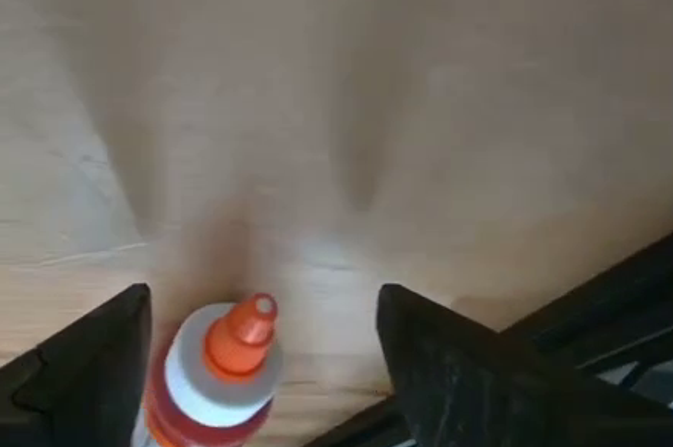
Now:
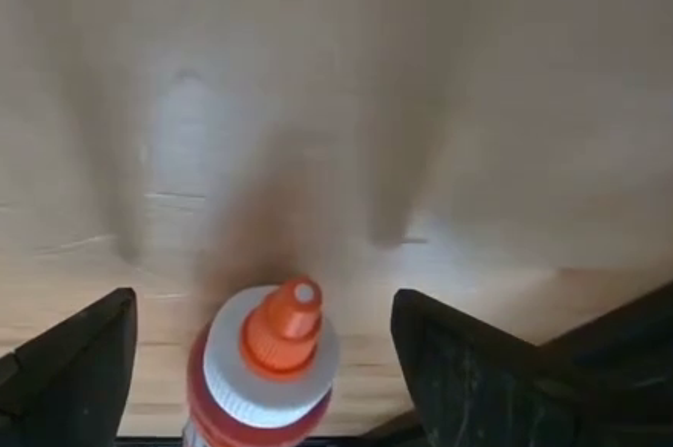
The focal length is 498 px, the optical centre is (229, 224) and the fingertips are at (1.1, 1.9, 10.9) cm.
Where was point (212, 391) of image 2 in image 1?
[172, 392]
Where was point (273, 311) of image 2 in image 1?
[236, 320]
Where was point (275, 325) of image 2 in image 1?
[237, 332]
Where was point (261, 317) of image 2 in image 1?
[224, 325]
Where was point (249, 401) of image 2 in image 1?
[206, 401]
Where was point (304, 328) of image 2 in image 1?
[261, 335]
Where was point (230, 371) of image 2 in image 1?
[193, 372]
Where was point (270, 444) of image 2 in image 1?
[219, 443]
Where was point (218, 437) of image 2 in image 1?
[172, 436]
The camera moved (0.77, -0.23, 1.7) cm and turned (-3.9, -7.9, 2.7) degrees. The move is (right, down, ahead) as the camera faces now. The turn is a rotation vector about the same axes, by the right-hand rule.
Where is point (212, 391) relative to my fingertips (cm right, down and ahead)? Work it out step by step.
Match in image 1: (172, 392)
Lens distortion: small
With the camera's turn undone = (172, 392) rotated by (3.9, 7.9, -2.7) degrees = (248, 355)
Disparity in x = 248 - 212 = 36 px
Pixels from centre = 248 - 229 = 19 px
Depth = (focal length * move right - pixels from centre * move ahead) / disparity = (498 * 0.77 - 19 * 1.7) / 36 = (383.46 - 32.3) / 36 = 351.16 / 36 = 9.8 cm
Right of the camera = (x - centre x) * depth / focal length = (212 - 229) * 9.8 / 498 = -0.3 cm
Down from the camera = (y - centre y) * depth / focal length = (391 - 224) * 9.8 / 498 = 3.3 cm
From the fingertips = (right, down, depth) - fingertips = (-0.3, 3.3, 9.8) - (1.1, 1.9, 10.9) = (-1.4, 1.4, -1.1) cm
Between the fingers? yes
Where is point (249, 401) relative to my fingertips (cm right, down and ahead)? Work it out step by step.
Match in image 1: (206, 401)
Lens distortion: small
With the camera's turn undone = (206, 401) rotated by (3.9, 7.9, -2.7) degrees = (282, 364)
Disparity in y = 364 - 401 = -37 px
Pixels from centre = 364 - 224 = 140 px
Depth = (focal length * move down - pixels from centre * move ahead) / disparity = (498 * (-0.23) - 140 * 1.7) / (-37) = (-114.54 - 238) / (-37) = -352.54 / (-37) = 9.5 cm
Right of the camera = (x - centre x) * depth / focal length = (249 - 229) * 9.5 / 498 = 0.4 cm
Down from the camera = (y - centre y) * depth / focal length = (401 - 224) * 9.5 / 498 = 3.4 cm
From the fingertips = (right, down, depth) - fingertips = (0.4, 3.4, 9.5) - (1.1, 1.9, 10.9) = (-0.7, 1.5, -1.4) cm
Between the fingers? yes
